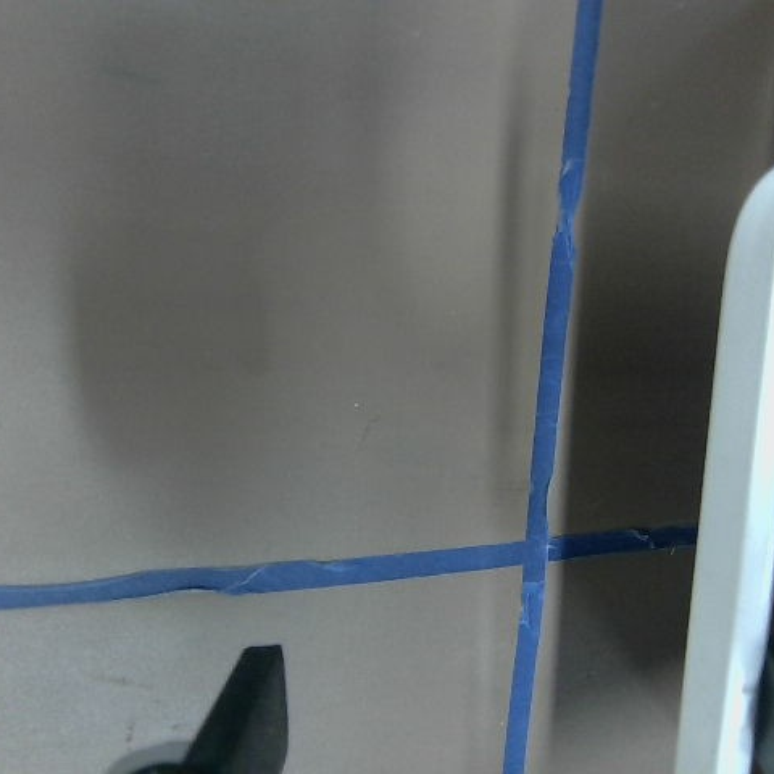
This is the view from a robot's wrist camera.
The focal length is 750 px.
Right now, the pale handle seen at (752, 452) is 6.7 centimetres from the gripper tips.
